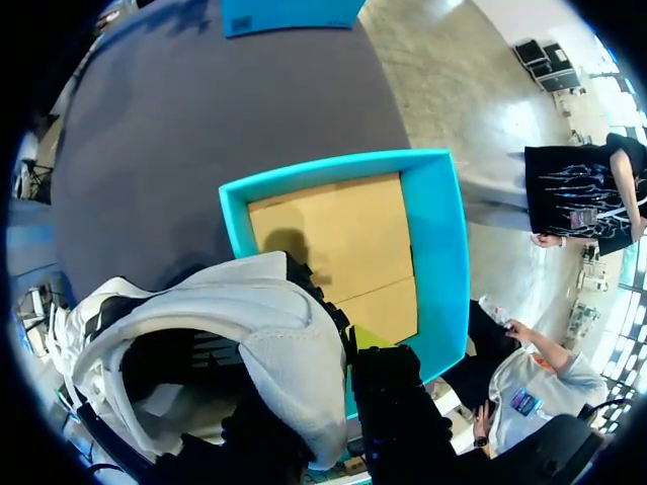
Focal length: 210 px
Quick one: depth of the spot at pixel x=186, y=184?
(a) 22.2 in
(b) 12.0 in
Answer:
b
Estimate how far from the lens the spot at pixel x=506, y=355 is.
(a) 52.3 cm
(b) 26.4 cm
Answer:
a
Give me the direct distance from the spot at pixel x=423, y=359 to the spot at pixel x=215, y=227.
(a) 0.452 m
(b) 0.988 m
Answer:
a
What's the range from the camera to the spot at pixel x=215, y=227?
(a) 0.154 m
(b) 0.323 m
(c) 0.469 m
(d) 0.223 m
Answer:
b
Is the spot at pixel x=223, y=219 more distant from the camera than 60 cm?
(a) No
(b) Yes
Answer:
a
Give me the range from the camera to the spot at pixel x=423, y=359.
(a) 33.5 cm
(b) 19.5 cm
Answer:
a
